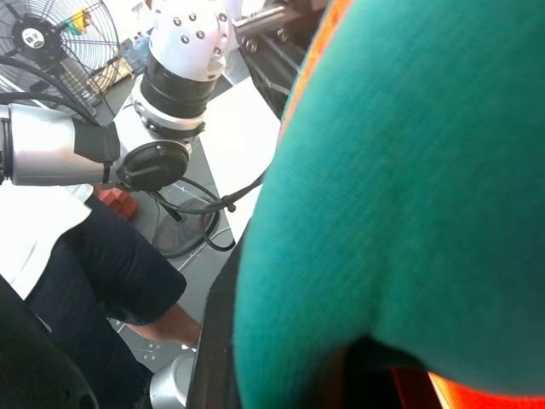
The z-distance from the camera to the surface at (54, 182) is 28 cm.
Of the surface at (86, 208) and the surface at (174, 175), the one with the larger depth is the surface at (86, 208).
distance from the surface at (360, 212) to the surface at (43, 267) is roughly 64 cm
Subtracting the depth of the surface at (505, 351) from that of the surface at (43, 267) gives 49 cm.
The depth of the surface at (360, 212) is 5 cm.
The distance separating the surface at (54, 182) and the surface at (174, 175) is roughly 10 cm.
The surface at (86, 208) and the surface at (505, 351) are 64 cm apart.
